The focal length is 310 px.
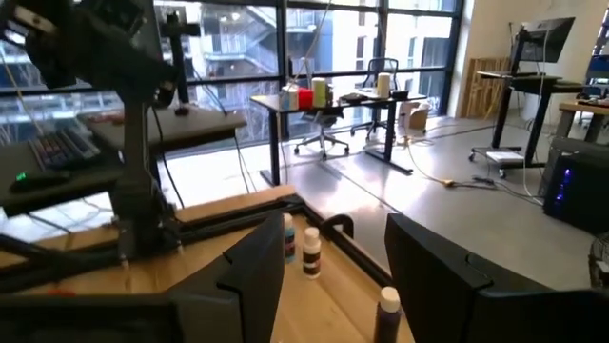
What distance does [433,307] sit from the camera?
7.3 cm

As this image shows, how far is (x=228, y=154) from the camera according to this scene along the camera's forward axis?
3735 mm

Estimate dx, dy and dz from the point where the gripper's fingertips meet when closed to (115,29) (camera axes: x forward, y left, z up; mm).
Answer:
(256, 245, 189)

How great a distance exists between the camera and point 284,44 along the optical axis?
12.210 ft

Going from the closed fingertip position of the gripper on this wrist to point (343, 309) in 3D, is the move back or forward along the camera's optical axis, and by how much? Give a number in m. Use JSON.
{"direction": "forward", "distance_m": 0.416}

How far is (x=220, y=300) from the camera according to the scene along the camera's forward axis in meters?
0.05

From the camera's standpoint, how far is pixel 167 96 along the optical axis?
420 millimetres

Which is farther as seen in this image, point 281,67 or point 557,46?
point 281,67

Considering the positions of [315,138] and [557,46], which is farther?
[315,138]

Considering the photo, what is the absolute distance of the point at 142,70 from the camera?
1.146 feet

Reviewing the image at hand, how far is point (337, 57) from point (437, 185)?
7.454ft

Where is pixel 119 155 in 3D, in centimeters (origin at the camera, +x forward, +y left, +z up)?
(100.2, 62.8, 5.0)

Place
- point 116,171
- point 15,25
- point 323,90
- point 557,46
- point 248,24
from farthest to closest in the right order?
1. point 248,24
2. point 557,46
3. point 323,90
4. point 116,171
5. point 15,25

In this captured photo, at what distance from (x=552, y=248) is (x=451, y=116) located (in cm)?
374.4

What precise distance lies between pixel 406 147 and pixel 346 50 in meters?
1.57

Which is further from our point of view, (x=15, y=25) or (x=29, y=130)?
(x=29, y=130)

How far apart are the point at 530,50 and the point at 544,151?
1129 mm

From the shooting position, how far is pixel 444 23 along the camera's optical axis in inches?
194.61

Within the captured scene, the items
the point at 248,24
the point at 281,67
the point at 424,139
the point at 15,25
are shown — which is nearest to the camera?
the point at 15,25

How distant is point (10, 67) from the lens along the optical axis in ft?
9.03

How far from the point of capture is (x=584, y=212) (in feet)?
7.43

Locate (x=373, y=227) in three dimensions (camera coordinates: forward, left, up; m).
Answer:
(2.321, -0.474, -0.424)

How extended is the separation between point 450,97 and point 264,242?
592.1 centimetres

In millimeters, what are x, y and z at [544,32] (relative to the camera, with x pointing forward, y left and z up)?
(2742, -2109, 1243)

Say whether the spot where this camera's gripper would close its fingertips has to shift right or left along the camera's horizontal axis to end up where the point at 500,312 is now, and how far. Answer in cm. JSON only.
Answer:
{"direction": "right", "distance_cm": 2.1}

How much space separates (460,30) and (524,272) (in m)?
4.38

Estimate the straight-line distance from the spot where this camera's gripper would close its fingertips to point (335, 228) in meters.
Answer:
0.63
